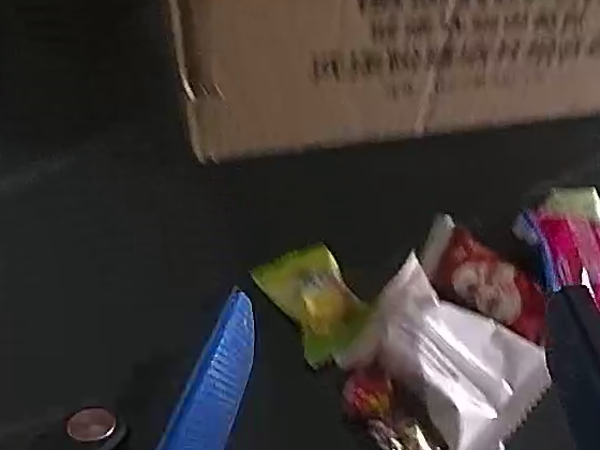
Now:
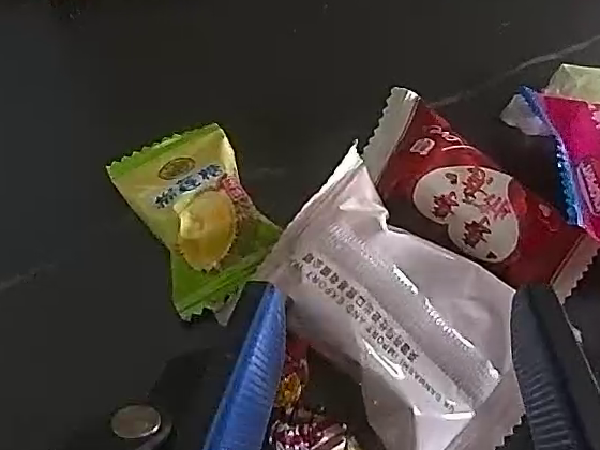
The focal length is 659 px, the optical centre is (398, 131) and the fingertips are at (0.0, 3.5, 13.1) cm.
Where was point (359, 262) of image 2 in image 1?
[422, 323]
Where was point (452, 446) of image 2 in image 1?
[483, 433]
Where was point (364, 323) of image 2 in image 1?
[427, 358]
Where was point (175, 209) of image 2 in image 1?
[303, 299]
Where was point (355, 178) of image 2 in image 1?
[414, 272]
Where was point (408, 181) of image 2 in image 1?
[450, 274]
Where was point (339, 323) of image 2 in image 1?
[412, 359]
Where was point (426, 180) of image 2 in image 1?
[461, 273]
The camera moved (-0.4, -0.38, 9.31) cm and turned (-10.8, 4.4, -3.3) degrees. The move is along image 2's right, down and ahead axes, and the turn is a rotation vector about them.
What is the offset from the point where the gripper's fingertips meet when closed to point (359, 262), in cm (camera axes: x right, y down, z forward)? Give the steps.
Match in image 1: (422, 323)
Lens distortion: too large to triangulate
Depth ≈ 13.1 cm
Right of the camera = (x - centre x) * depth / focal length = (359 - 398) * 13.1 / 659 = -0.8 cm
Down from the camera = (y - centre y) * depth / focal length = (262 - 131) * 13.1 / 659 = 2.6 cm
Offset = (right, down, depth) - fingertips = (-0.8, 2.6, 13.1) - (0.0, 3.5, 13.1) = (-0.8, -0.9, 0.0) cm
Is that point where the fingertips would close? yes
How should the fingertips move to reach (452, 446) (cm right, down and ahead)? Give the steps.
Match in image 1: (483, 433)
Lens distortion: too large to triangulate
Depth ≈ 12.7 cm
Right of the camera ≈ 1.1 cm
Down from the camera ≈ 6.6 cm
Offset = (right, down, depth) - fingertips = (1.1, 6.6, 12.7) - (0.0, 3.5, 13.1) = (1.1, 3.1, -0.4) cm
Is that point where the fingertips would close? no
